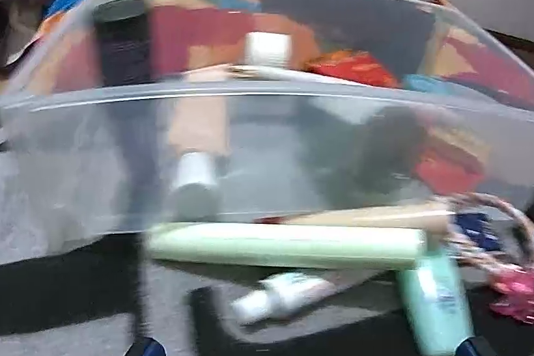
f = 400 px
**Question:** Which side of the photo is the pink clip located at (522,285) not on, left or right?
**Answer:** left

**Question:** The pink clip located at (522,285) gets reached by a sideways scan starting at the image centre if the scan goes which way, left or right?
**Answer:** right

